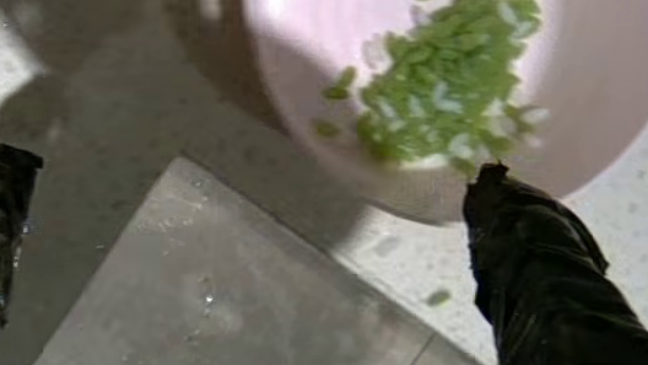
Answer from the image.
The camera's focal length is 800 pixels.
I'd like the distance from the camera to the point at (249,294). 10.5 inches or so.
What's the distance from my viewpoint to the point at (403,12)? It's 11.1 inches away.
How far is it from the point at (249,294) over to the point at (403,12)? Looks like 4.2 inches.
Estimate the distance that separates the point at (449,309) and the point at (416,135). Roughly 2.5 inches in a straight line.
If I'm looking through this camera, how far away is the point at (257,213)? 10.5 inches, roughly.
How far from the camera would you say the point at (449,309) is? It's about 11.6 inches away.
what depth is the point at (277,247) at Maybe 10.6 inches.
